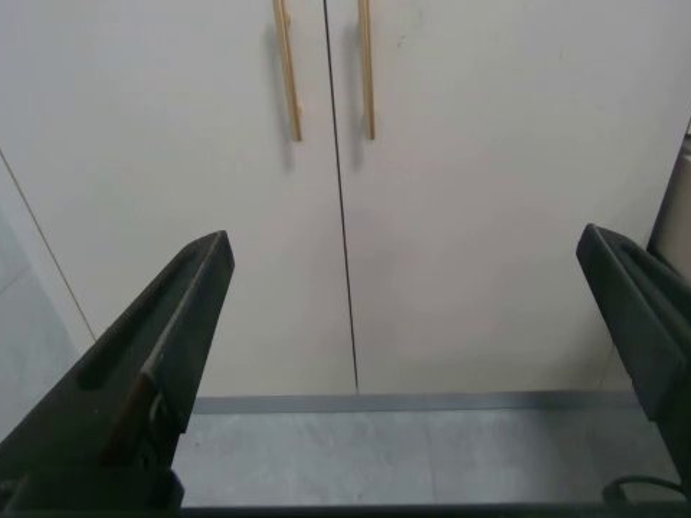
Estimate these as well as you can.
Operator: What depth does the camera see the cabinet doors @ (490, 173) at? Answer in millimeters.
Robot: Approximately 548mm
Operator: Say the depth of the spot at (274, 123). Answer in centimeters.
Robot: Approximately 52.2cm
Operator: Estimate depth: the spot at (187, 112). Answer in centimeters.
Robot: Approximately 51.8cm
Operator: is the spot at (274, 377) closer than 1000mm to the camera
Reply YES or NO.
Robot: YES
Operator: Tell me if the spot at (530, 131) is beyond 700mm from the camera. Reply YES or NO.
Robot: NO
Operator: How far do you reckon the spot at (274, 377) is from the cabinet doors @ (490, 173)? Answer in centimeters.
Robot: Approximately 47.3cm
